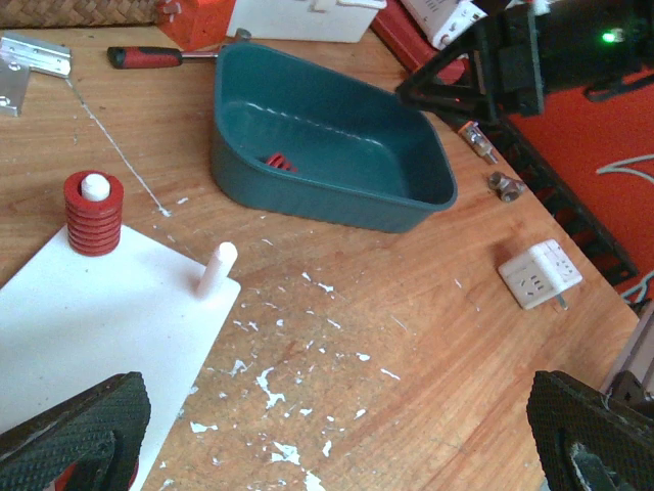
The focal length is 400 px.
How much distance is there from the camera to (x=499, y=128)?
69.3cm

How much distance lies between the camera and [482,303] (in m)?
0.430

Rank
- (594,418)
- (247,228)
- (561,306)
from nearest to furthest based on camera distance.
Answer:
(594,418) → (247,228) → (561,306)

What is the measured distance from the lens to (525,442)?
35.5cm

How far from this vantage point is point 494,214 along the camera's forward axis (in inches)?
21.26

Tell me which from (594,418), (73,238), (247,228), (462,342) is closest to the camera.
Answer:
(594,418)

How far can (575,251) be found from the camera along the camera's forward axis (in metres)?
0.595

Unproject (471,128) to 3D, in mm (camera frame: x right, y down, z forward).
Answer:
(208, -184, 600)

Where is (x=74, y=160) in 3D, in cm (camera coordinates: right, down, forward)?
(-19.7, -6.9, 29.9)

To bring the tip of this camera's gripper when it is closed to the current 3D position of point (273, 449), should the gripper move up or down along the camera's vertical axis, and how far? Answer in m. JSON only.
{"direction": "down", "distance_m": 0.095}

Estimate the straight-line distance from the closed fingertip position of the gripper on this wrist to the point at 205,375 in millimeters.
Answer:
193

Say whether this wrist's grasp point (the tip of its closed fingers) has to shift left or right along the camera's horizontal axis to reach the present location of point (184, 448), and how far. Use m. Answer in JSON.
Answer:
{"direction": "left", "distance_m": 0.089}

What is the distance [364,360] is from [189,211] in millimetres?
187

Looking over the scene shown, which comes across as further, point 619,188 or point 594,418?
point 619,188

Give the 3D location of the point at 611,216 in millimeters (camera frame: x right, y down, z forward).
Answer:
(451, -55, 640)

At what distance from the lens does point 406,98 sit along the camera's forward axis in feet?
1.001

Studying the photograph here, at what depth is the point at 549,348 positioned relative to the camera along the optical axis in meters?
0.442

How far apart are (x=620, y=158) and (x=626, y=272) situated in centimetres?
17.9

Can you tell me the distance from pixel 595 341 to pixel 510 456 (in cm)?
24.0

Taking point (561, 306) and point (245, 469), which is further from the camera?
point (561, 306)

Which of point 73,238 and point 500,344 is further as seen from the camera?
point 500,344

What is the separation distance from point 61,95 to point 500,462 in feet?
1.558

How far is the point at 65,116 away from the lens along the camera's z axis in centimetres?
31.6

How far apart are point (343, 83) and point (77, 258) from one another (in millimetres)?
305

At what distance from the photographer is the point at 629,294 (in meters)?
0.648

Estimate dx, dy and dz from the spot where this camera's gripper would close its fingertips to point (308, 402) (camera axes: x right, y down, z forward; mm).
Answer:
(-19, 75, 189)

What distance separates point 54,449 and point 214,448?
0.198 m
